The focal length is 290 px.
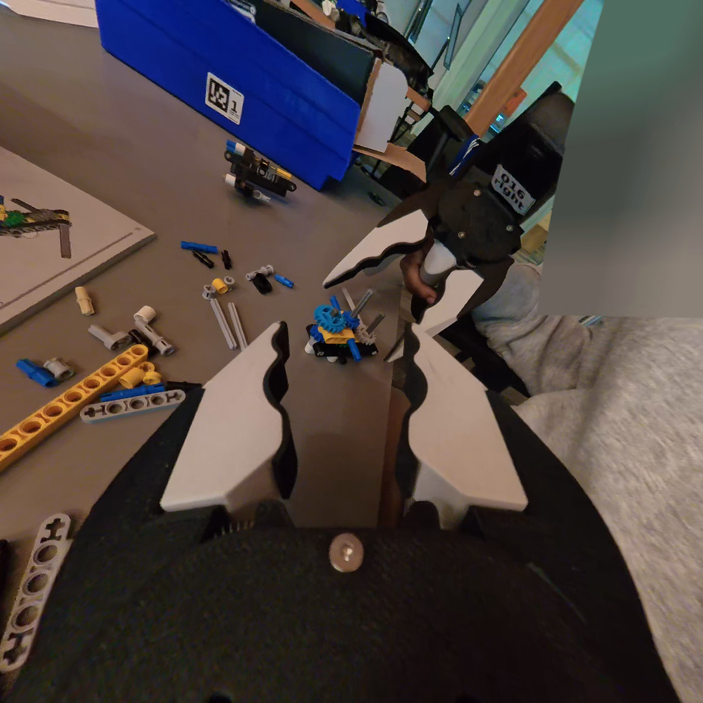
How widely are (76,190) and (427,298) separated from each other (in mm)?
272

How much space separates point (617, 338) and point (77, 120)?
0.47m

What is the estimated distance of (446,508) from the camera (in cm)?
6.7

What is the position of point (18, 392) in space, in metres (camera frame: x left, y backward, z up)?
(0.138, -0.122, -0.017)

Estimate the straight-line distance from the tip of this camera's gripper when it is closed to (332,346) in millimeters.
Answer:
57

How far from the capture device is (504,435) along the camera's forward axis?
7.6 cm

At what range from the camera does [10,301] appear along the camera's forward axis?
0.14m

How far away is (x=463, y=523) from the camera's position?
6.5cm

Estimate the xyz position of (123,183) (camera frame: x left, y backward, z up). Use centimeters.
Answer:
(17.0, -22.0, 12.5)

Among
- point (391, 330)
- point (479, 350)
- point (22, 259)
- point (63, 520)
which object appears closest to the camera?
point (63, 520)

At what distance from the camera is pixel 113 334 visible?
15.4 centimetres

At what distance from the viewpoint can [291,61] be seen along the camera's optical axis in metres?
0.29

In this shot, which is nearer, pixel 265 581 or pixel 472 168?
pixel 265 581

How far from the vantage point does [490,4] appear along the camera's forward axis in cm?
393.0

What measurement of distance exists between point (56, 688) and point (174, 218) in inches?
10.05

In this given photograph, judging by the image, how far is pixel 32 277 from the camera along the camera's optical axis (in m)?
0.15

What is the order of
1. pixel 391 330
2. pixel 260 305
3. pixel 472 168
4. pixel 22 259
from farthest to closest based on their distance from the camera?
pixel 472 168, pixel 391 330, pixel 260 305, pixel 22 259

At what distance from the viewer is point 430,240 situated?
0.27m

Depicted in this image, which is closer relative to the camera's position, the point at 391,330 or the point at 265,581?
the point at 265,581

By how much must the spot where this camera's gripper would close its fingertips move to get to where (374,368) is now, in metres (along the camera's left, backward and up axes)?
(-0.019, -0.088, -0.028)

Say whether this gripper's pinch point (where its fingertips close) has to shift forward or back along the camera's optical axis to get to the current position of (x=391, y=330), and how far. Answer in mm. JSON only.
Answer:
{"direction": "forward", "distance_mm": 133}

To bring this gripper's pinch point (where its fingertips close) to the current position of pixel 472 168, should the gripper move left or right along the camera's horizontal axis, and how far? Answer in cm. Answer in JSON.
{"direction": "right", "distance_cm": 61.1}

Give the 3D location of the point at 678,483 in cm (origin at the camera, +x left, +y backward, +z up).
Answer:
(-15.8, -14.3, -6.4)

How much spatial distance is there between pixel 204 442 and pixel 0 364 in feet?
0.40

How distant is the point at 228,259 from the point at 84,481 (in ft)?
0.52

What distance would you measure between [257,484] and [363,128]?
1.411 ft
